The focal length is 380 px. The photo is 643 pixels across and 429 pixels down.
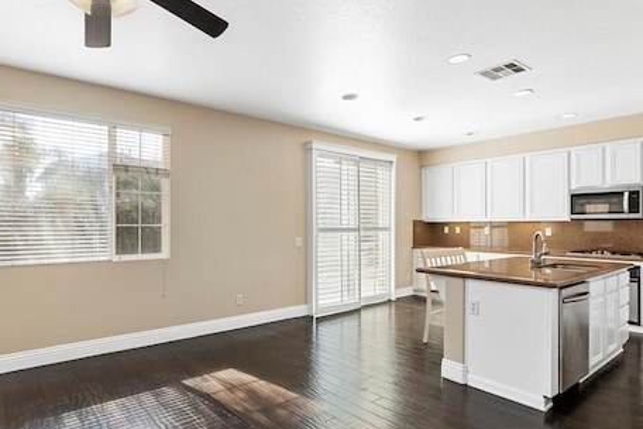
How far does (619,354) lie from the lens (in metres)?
4.22

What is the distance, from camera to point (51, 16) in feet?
8.11

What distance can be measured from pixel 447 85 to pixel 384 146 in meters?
2.83

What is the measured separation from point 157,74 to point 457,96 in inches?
124

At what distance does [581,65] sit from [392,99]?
168 cm

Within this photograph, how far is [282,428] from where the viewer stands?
2.49 m

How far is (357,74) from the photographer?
3687mm

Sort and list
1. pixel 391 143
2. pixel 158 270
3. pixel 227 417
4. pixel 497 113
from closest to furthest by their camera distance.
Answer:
pixel 227 417 < pixel 158 270 < pixel 497 113 < pixel 391 143

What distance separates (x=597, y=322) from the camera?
141 inches

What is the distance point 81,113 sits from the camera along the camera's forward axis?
3.58 meters

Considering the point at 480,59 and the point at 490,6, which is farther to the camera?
the point at 480,59

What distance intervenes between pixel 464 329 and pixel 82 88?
13.9ft

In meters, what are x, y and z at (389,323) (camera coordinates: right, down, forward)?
(0.88, 1.45, 5.20)

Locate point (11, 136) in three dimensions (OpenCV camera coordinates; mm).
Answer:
(-2794, -706, 3204)

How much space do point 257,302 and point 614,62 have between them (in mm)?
4426

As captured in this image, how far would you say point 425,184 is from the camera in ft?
24.7

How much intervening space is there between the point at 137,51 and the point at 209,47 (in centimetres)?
61

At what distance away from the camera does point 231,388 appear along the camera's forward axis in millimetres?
3056

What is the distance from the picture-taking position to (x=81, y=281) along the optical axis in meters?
3.56

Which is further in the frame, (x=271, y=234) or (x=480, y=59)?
(x=271, y=234)

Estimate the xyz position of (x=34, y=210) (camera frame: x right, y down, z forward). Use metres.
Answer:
(-2.67, -0.03, 3.31)

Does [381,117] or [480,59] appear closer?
[480,59]

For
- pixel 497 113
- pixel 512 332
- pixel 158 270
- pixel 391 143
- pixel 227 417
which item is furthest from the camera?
pixel 391 143
